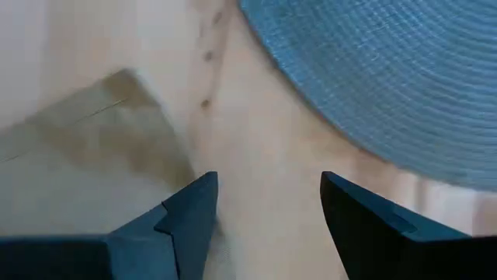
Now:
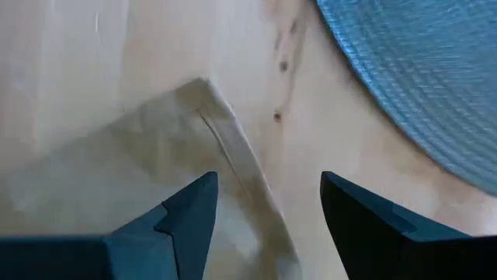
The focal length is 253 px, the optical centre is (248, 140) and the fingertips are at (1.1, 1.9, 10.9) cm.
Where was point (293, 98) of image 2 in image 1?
[220, 86]
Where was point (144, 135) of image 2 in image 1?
[72, 127]
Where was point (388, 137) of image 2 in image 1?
[310, 122]
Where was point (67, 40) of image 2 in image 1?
out of view
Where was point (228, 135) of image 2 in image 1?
[157, 124]
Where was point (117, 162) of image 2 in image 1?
[44, 154]
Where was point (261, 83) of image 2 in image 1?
[187, 72]
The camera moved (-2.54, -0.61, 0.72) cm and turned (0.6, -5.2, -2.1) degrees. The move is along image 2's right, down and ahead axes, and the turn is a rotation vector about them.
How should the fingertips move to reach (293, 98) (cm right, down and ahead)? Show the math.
Same point in image 1: (220, 86)
Lens distortion: small
With the camera's turn undone = (220, 86) rotated by (-0.6, 5.2, 2.1) degrees = (245, 88)
Parallax in x = 245 - 293 = -48 px
Pixels from centre = 245 - 248 = -3 px
Depth = (focal length · move right - pixels from centre · move ahead) / parallax = (253 · (-2.54) - (-3) · 0.72) / (-48) = (-642.62 - (-2.16)) / (-48) = -640.46 / (-48) = 13.3 cm
Right of the camera = (x - centre x) · depth / focal length = (293 - 248) · 13.3 / 253 = 2.4 cm
Down from the camera = (y - centre y) · depth / focal length = (98 - 140) · 13.3 / 253 = -2.2 cm
From the fingertips = (right, down, depth) - fingertips = (2.4, -2.2, 13.3) - (1.1, 1.9, 10.9) = (1.3, -4.1, 2.4) cm
Between the fingers? no
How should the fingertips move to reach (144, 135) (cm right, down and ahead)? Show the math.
Same point in image 1: (72, 127)
Lens distortion: small
With the camera's turn undone = (72, 127) rotated by (-0.6, 5.2, 2.1) degrees = (105, 125)
Parallax in x = 105 - 144 = -39 px
Pixels from centre = 105 - 248 = -143 px
Depth = (focal length · move right - pixels from centre · move ahead) / parallax = (253 · (-2.54) - (-143) · 0.72) / (-39) = (-642.62 - (-102.96)) / (-39) = -539.66 / (-39) = 13.8 cm
Right of the camera = (x - centre x) · depth / focal length = (144 - 248) · 13.8 / 253 = -5.7 cm
Down from the camera = (y - centre y) · depth / focal length = (135 - 140) · 13.8 / 253 = -0.3 cm
From the fingertips = (right, down, depth) - fingertips = (-5.7, -0.3, 13.8) - (1.1, 1.9, 10.9) = (-6.8, -2.2, 2.9) cm
Between the fingers? no
